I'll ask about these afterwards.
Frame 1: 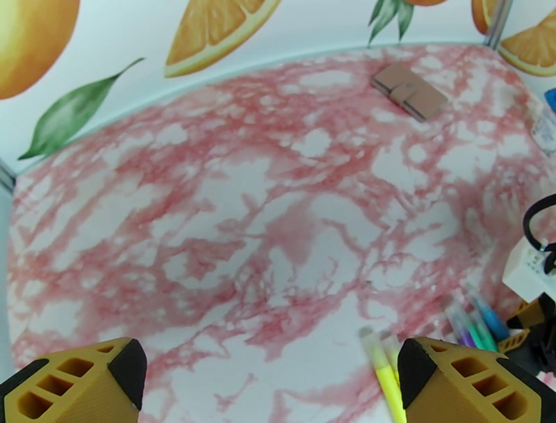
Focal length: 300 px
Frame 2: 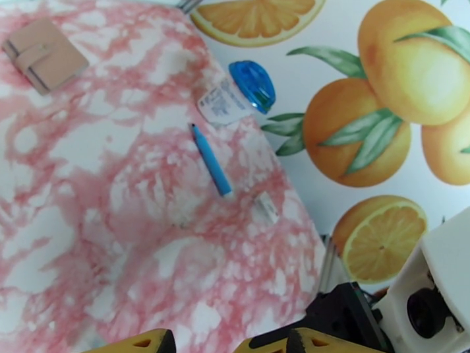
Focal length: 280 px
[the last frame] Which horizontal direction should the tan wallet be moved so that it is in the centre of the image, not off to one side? Right
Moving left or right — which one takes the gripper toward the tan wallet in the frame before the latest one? Right
